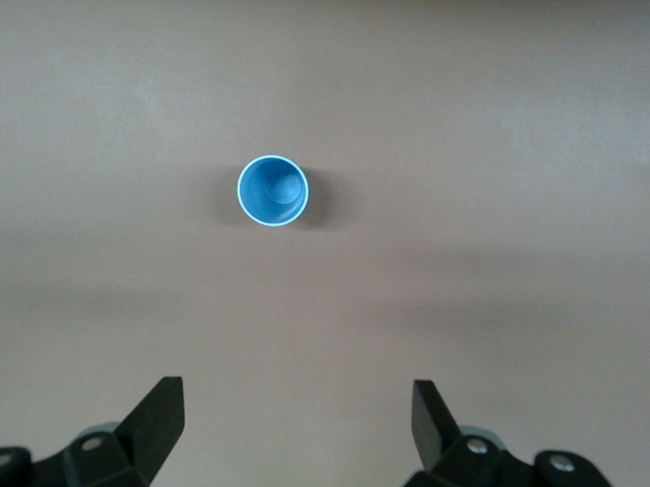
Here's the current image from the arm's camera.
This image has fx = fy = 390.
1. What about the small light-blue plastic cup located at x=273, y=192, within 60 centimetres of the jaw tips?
yes
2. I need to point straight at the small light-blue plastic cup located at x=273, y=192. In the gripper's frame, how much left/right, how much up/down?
left: 5.9 centimetres / up: 8.8 centimetres
